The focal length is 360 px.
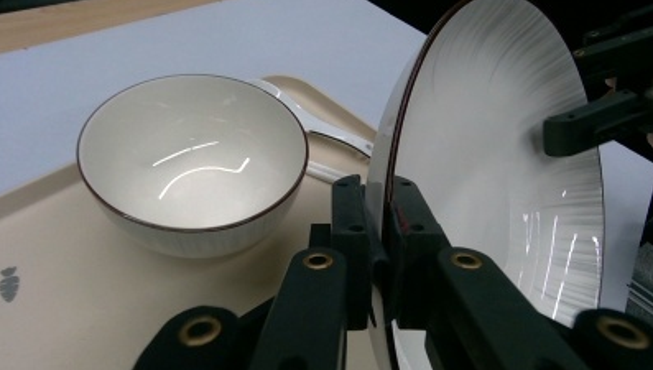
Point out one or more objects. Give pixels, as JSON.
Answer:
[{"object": "spoon", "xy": [321, 129]}]

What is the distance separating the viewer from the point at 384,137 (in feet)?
0.372

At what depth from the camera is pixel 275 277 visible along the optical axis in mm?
297

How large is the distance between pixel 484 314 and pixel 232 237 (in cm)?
17.7

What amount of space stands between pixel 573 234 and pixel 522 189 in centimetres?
4.3

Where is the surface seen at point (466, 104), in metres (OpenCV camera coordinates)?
(0.073, -0.042, 0.183)

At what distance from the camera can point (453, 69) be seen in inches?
6.62

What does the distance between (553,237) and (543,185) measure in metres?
0.034

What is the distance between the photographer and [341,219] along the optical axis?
3.52 inches

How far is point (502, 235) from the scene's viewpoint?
21.3 centimetres

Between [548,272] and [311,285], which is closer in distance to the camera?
[311,285]

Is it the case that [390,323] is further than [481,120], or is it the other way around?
[481,120]

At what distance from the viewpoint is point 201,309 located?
6.3 centimetres

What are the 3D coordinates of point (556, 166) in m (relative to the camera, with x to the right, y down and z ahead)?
(0.146, -0.011, 0.222)

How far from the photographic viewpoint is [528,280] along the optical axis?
0.214m

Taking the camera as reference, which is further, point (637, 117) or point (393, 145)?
point (637, 117)

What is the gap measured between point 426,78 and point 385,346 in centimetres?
11.8

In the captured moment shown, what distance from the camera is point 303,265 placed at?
7.3 centimetres
